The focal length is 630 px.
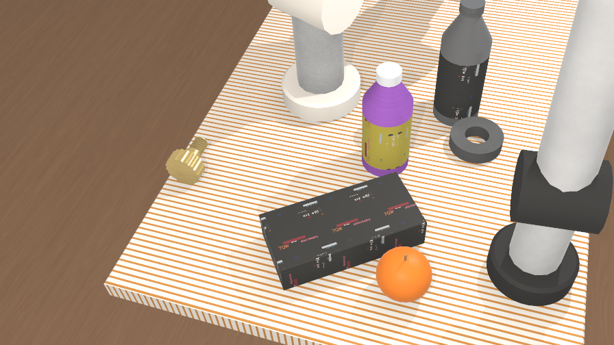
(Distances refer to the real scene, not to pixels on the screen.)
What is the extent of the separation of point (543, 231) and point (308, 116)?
1.262ft

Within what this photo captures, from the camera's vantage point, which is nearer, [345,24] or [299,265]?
[299,265]

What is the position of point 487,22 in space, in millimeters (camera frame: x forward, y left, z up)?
(1035, -297, 247)

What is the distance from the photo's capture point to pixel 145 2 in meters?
2.409

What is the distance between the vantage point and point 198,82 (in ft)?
6.817

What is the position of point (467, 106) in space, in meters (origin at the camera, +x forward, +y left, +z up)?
(0.854, -0.217, 0.090)

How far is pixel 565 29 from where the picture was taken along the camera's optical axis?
1011 mm

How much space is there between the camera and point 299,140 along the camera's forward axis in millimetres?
884

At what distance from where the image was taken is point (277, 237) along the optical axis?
28.52 inches

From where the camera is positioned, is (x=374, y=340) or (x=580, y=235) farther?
(x=580, y=235)

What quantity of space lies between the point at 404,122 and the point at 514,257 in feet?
0.666

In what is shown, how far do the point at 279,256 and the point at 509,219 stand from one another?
11.44 inches

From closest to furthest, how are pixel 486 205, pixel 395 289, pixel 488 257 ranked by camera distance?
pixel 395 289
pixel 488 257
pixel 486 205

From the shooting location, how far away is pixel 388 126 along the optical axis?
0.760 m

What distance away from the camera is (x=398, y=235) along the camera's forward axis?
0.724m

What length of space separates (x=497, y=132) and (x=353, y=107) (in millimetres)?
203

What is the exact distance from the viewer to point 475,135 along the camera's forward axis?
0.869 metres
